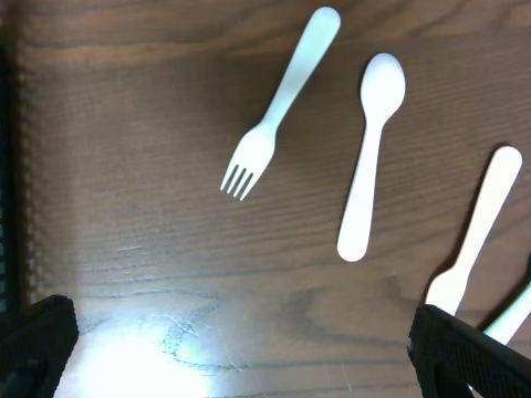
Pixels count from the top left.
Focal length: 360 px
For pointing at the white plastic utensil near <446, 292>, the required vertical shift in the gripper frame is down.
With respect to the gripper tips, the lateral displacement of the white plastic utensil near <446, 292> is 15.4 cm to the right.
